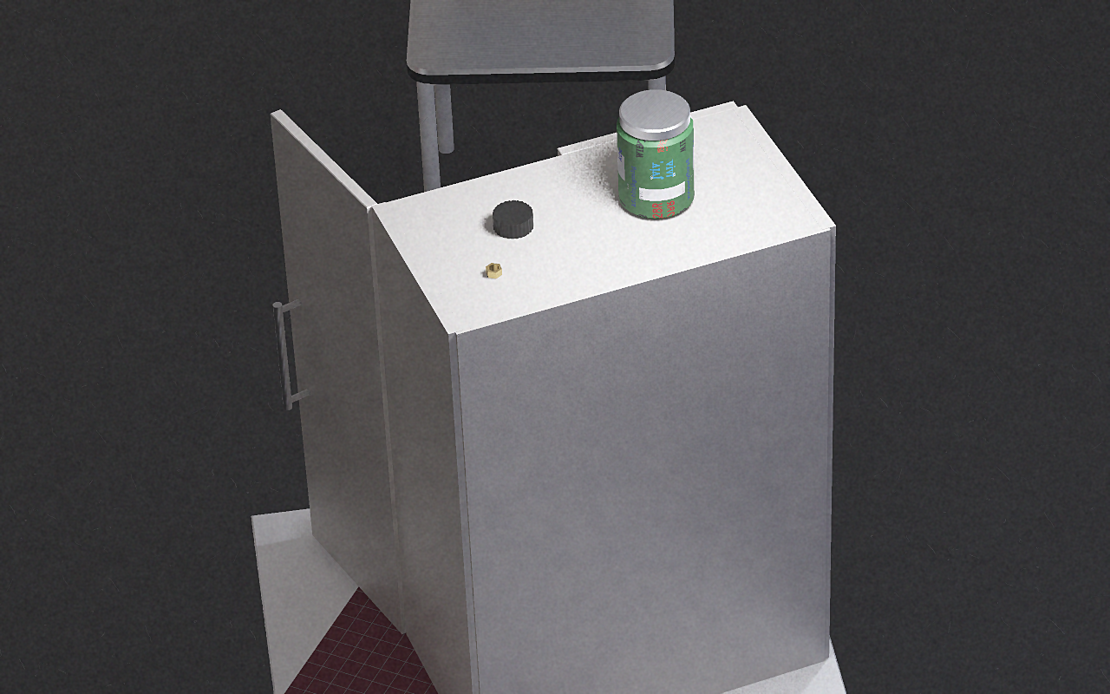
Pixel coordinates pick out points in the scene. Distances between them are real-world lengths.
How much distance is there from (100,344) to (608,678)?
2218 millimetres

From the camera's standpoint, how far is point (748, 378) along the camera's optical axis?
4.373m

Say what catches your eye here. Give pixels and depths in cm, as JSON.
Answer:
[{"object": "jar", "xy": [656, 154], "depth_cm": 424.4}, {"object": "cap", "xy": [512, 219], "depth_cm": 428.4}]

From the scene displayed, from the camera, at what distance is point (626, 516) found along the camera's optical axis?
4431 mm

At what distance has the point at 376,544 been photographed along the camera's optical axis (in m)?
4.720

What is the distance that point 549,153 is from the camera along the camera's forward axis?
696.6cm

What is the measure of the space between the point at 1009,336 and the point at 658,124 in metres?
2.401

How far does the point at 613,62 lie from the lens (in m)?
6.388

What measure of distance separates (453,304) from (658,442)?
12.72 inches

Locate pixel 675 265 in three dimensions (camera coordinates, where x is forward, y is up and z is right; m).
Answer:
(4.244, 0.088, 0.130)

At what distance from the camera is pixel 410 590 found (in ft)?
15.354

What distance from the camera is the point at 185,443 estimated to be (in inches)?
251.97

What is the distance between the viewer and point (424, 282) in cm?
423.6

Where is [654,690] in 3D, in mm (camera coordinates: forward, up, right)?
(4625, -406, 117)

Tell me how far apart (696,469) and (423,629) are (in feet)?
1.459

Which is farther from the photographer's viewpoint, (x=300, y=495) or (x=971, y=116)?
(x=971, y=116)

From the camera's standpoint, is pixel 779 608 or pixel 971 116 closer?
pixel 779 608

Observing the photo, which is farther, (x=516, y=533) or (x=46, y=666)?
(x=46, y=666)
